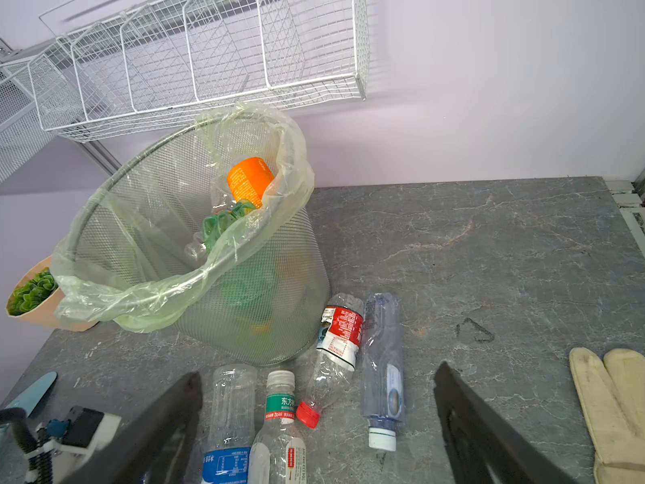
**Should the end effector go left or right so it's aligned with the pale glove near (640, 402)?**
Right

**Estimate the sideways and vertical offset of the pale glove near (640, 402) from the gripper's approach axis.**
Right by 362mm, then down by 207mm

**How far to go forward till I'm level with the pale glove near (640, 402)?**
125mm

